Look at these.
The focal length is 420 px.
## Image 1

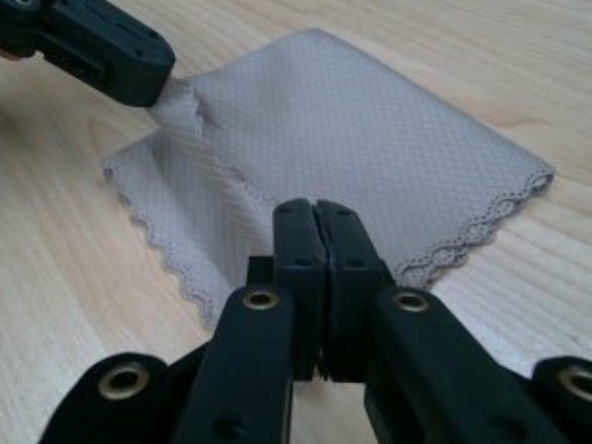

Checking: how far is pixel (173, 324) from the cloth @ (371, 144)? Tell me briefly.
It comes to 99 millimeters.
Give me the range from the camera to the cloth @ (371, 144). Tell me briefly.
Its depth is about 164 millimeters.
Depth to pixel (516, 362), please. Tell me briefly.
It's 118 millimeters away.
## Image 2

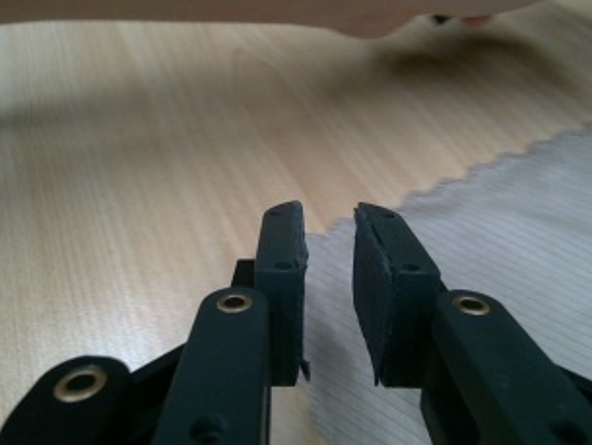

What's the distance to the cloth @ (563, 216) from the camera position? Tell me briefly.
Close to 144 millimeters.
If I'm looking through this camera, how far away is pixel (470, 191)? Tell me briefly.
Roughly 151 millimeters.
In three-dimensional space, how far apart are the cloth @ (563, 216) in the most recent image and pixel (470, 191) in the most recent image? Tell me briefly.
Best guess: 31 millimeters.
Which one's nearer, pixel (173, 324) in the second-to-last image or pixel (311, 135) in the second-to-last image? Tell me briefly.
Pixel (173, 324) in the second-to-last image is closer to the camera.
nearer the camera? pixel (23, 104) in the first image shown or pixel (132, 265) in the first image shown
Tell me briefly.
Pixel (132, 265) in the first image shown is closest.
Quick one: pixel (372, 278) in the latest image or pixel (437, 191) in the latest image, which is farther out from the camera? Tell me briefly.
The farther one is pixel (437, 191) in the latest image.
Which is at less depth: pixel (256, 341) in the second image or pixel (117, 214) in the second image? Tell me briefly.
Closer: pixel (256, 341) in the second image
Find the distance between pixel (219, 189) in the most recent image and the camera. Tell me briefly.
Maybe 156 millimeters.
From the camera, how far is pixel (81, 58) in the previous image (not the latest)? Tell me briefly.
Approximately 134 millimeters.
